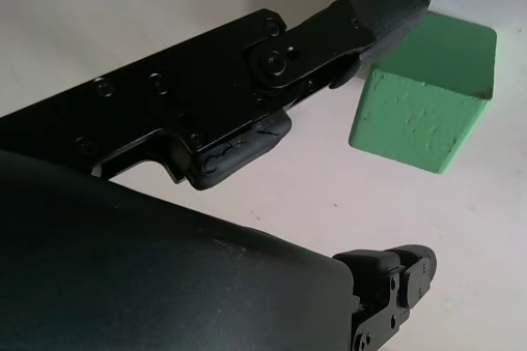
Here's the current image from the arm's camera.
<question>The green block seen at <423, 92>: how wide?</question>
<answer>approx. 4.6 centimeters</answer>
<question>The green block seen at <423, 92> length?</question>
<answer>approx. 6.6 centimeters</answer>
